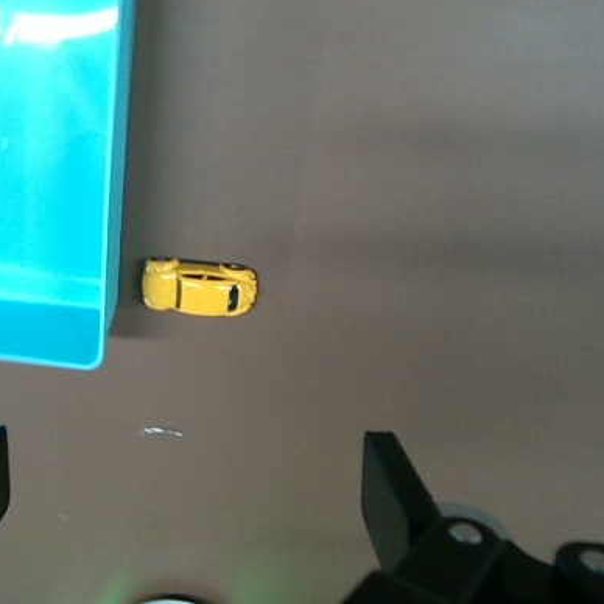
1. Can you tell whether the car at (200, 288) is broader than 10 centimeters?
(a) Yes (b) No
b
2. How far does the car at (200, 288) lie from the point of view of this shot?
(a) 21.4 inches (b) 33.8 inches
a
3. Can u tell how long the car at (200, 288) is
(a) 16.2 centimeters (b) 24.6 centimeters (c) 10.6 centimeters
c
